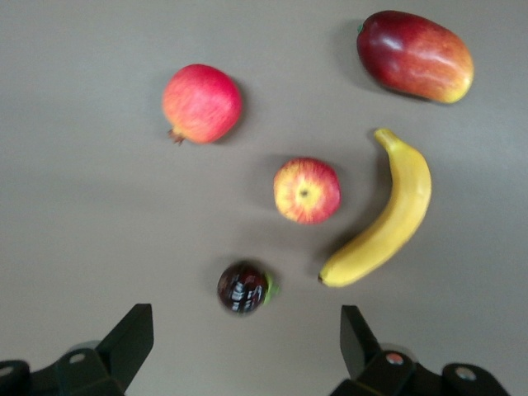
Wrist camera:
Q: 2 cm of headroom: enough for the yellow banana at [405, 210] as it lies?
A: No.
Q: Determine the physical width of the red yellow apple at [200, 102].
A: The red yellow apple at [200, 102]: about 7.9 cm.
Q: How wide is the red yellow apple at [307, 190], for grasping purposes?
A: Looks like 6.6 cm.
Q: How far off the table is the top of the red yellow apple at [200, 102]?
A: It reaches 7.1 cm.
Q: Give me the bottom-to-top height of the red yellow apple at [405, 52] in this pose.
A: Its top is 5.7 cm up.
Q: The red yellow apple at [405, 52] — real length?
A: close to 11.6 cm
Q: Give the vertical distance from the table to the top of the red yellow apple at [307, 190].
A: Its top is 6.4 cm up.
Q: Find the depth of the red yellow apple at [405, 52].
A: The camera is 29.3 cm from the red yellow apple at [405, 52].
